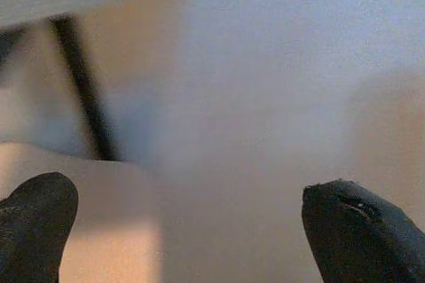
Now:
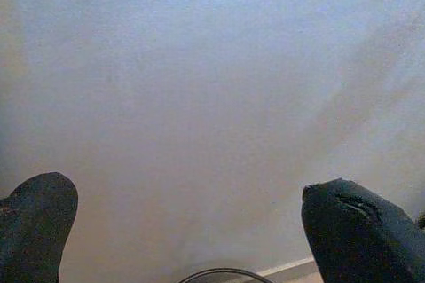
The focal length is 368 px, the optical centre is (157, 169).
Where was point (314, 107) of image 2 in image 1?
[405, 174]
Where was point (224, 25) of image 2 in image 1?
[329, 99]
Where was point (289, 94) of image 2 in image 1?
[381, 159]
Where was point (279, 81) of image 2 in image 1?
[372, 146]
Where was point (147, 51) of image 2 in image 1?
[268, 111]
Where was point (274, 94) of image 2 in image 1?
[367, 157]
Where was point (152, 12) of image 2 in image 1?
[276, 86]
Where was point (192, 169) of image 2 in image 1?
[287, 210]
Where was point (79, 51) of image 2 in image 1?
[221, 107]
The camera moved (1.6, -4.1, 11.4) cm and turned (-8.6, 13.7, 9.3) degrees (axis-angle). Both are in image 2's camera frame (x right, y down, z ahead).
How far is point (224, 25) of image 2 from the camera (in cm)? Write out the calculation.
Match in image 1: (329, 99)
Lens distortion: small
Without the rotation = (329, 99) rotated by (8.6, -13.7, -9.3) degrees = (219, 28)
Shift in x = 219 − 224 = -5 px, too small to triangulate
Depth ≈ 28.5 cm
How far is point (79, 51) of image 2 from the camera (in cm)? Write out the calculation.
Match in image 1: (221, 107)
Lens distortion: small
Without the rotation = (221, 107) rotated by (8.6, -13.7, -9.3) degrees = (118, 46)
Shift in x = 118 − 79 = 39 px
Pixels from centre = 118 − 157 = -39 px
Depth = (focal length × move right − pixels from centre × move ahead) / shift = (368 × 1.6 − (-39) × 11.4) / 39 = (588.8 − (-444.6)) / 39 = 1033.4 / 39 = 26.5 cm
